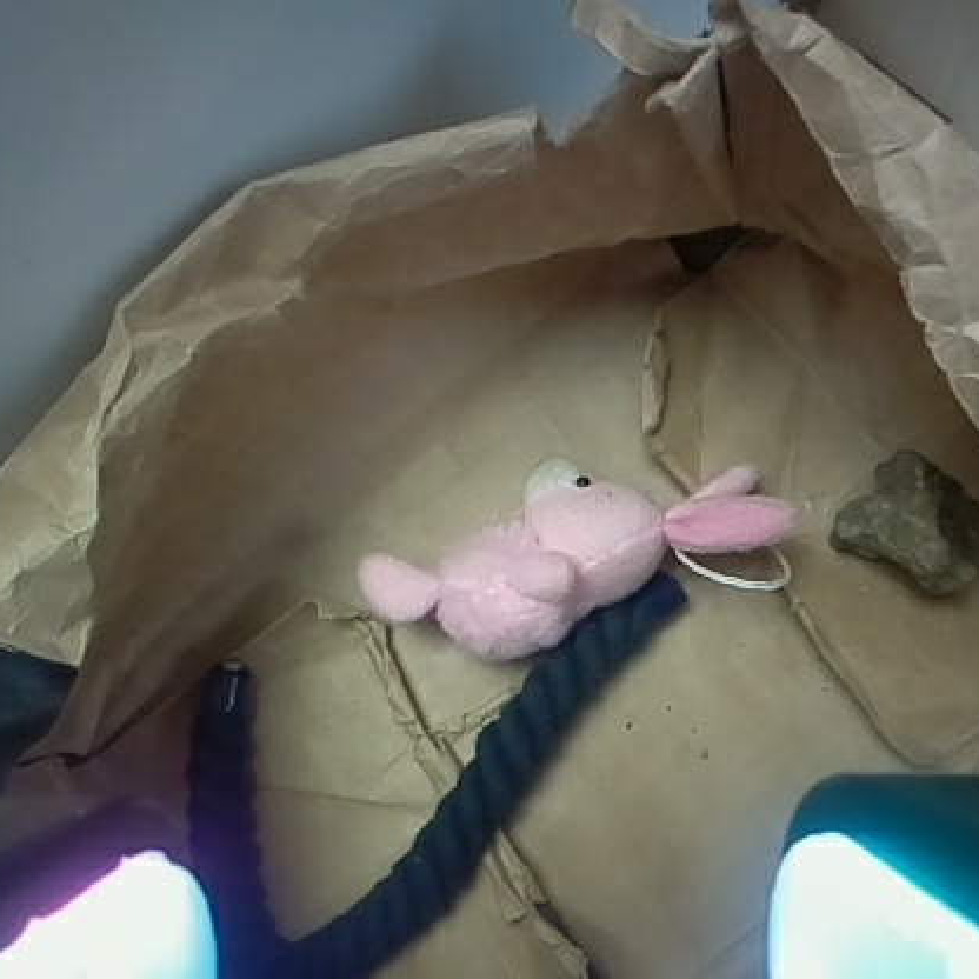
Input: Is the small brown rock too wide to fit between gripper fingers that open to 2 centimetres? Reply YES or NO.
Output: YES
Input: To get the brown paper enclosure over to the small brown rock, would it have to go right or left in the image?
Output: right
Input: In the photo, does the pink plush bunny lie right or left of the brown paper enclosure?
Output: right
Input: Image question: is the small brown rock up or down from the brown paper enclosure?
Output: down
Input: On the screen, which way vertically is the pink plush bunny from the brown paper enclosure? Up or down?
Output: down
